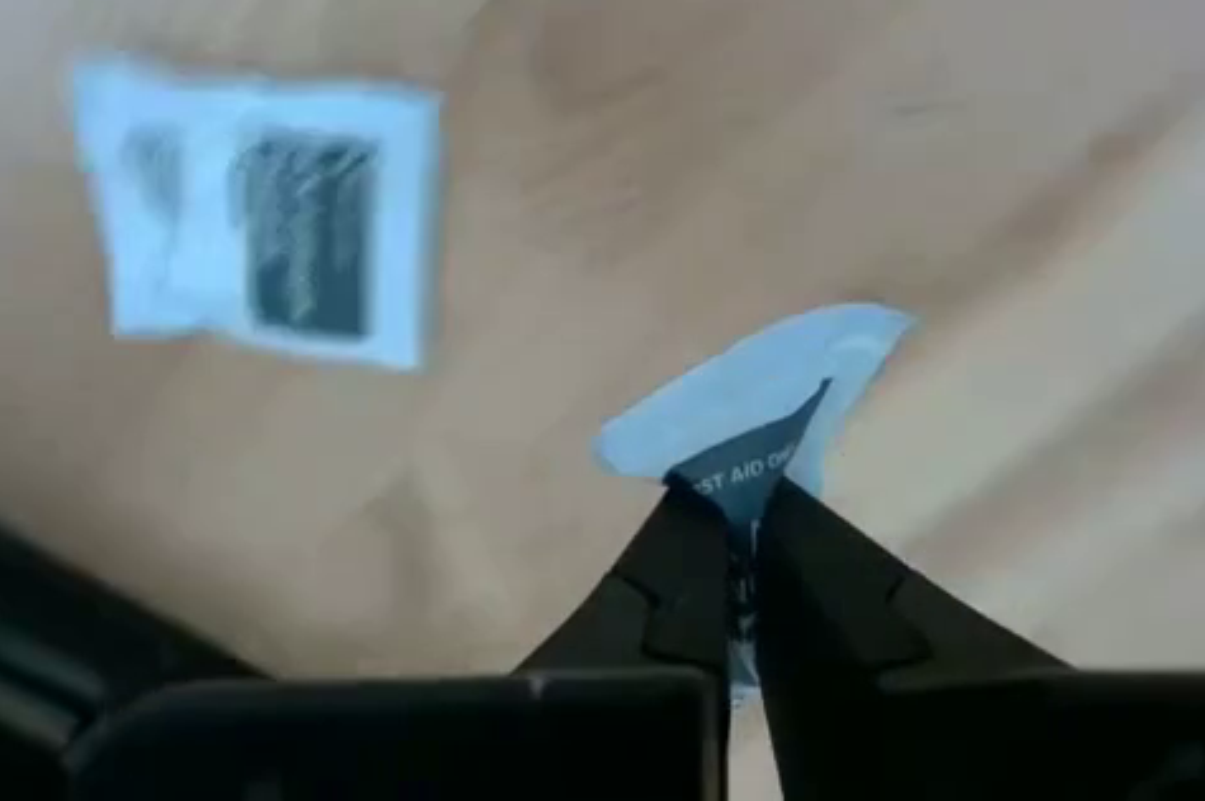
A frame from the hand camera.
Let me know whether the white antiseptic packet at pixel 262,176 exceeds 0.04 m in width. yep
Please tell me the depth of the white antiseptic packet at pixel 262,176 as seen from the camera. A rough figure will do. about 14 cm
